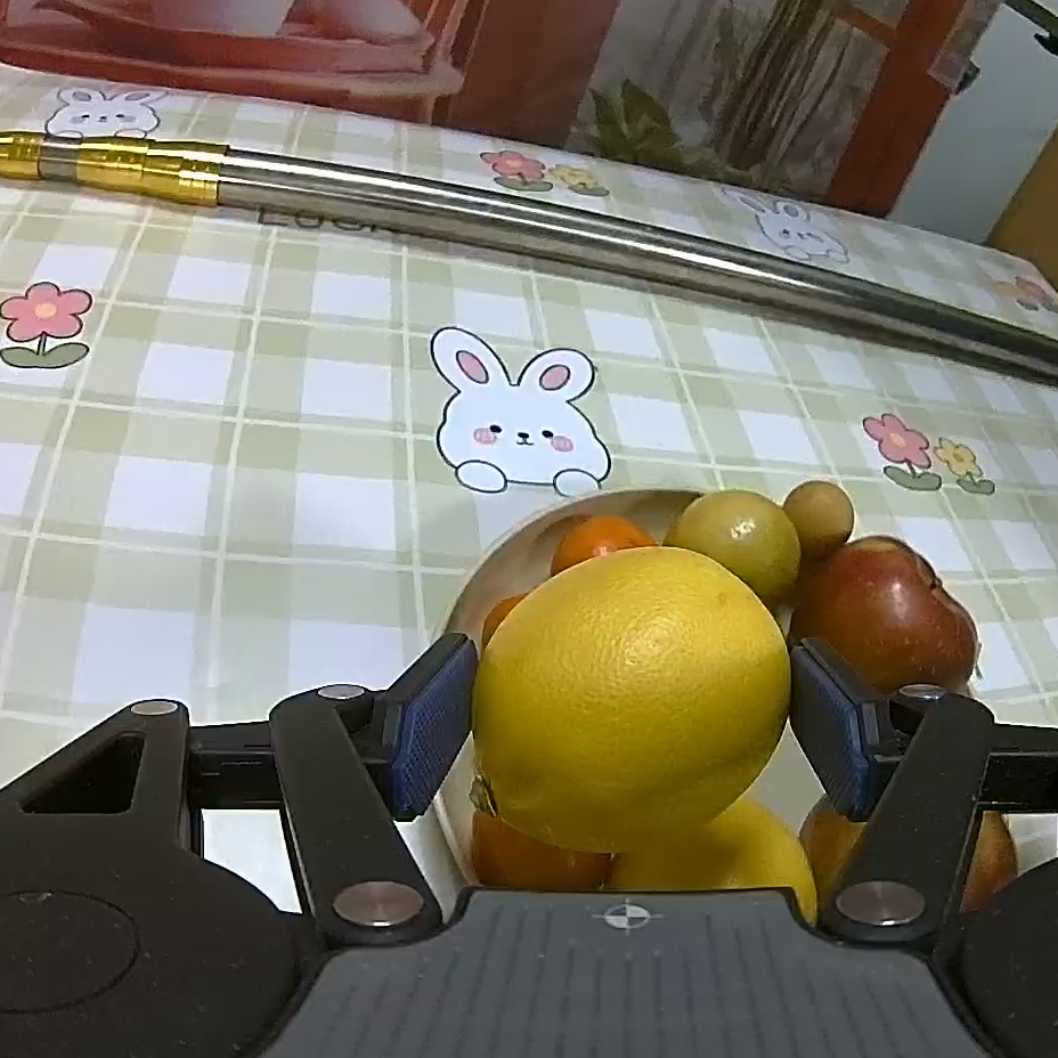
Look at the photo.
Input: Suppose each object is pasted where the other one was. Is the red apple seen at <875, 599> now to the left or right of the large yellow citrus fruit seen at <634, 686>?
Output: left
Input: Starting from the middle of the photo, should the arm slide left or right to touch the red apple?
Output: right
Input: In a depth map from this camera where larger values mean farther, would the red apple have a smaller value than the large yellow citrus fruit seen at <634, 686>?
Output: no
